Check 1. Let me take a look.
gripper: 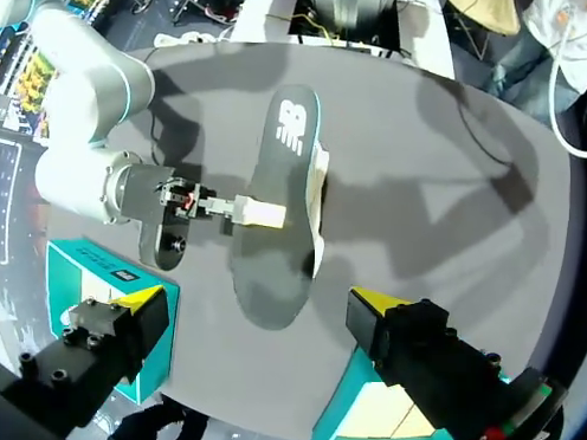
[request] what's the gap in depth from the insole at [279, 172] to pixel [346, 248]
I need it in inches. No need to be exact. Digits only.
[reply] 9
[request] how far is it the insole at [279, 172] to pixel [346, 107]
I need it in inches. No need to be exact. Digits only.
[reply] 12
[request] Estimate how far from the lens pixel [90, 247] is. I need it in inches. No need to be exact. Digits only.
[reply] 20
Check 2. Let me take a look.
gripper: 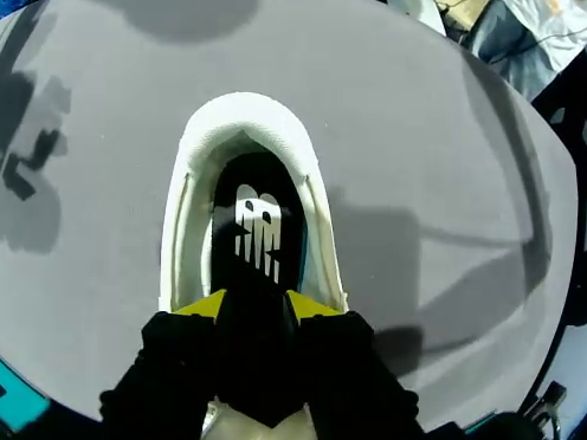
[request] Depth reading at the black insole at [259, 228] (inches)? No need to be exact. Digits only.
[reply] 5
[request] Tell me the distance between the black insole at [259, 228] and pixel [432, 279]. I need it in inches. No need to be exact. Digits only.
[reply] 7
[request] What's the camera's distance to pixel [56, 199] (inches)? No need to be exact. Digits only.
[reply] 6
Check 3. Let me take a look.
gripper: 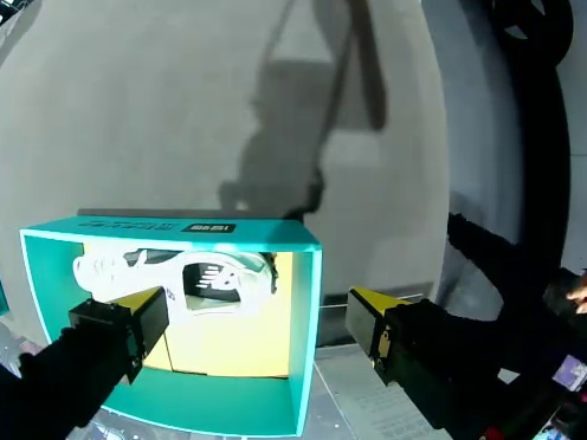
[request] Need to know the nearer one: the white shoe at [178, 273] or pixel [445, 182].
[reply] white shoe at [178, 273]
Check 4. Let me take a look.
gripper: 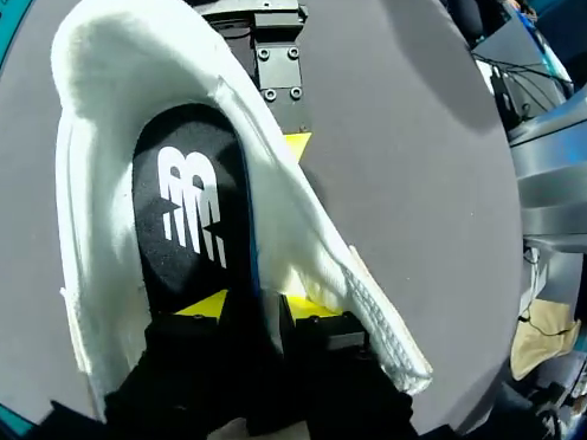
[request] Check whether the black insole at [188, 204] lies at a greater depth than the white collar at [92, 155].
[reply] Yep
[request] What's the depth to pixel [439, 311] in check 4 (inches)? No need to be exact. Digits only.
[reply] 7
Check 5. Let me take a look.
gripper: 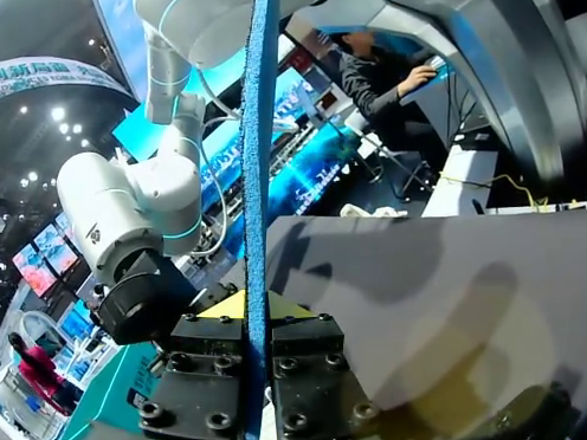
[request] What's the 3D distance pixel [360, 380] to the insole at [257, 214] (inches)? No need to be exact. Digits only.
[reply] 10
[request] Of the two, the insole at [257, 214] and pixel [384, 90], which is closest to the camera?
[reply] insole at [257, 214]
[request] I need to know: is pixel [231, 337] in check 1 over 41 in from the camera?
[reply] Nope
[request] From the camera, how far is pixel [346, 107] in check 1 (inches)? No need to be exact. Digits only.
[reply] 19
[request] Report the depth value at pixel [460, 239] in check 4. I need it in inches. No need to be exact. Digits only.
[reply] 7
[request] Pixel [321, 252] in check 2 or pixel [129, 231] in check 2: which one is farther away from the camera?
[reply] pixel [129, 231] in check 2
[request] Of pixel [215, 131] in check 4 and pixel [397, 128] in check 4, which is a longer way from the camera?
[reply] pixel [397, 128] in check 4
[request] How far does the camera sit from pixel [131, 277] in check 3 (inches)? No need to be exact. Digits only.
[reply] 10
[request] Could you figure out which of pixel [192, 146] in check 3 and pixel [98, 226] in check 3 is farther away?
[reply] pixel [192, 146] in check 3
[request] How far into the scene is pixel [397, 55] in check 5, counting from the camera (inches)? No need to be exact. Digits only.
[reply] 45
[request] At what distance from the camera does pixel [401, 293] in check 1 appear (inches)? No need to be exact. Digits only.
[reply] 18
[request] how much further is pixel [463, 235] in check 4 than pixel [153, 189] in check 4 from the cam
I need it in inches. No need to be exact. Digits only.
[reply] 3
